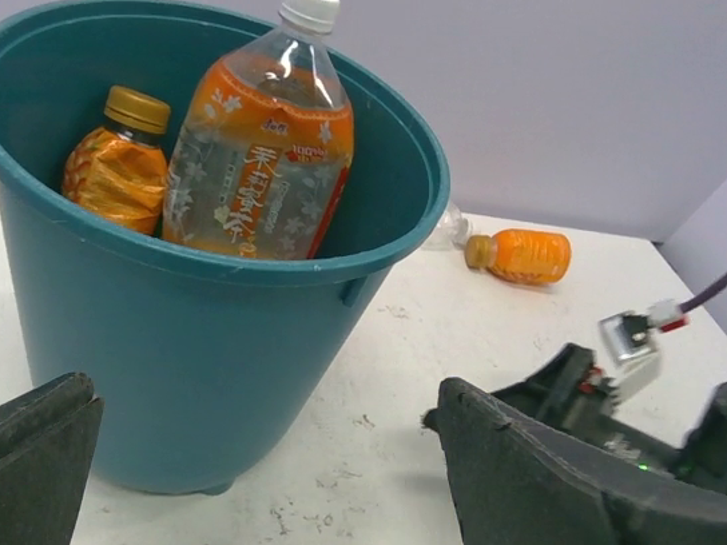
**Question:** will need to grip the orange bottle at pixel [525, 254], how wide is it
**Answer:** Probably around 0.066 m.

**Question:** Which has the larger distance to the camera, the orange bottle at pixel [525, 254] or the teal bin?
**Answer:** The orange bottle is further.

**Question:** Estimate the true distance between the teal bin at pixel [202, 333] and the orange bottle at pixel [525, 254].
**Answer:** Somewhere around 0.561 m.

**Question:** Please, the length of the orange bottle at pixel [525, 254]?
**Answer:** Maybe 0.125 m.

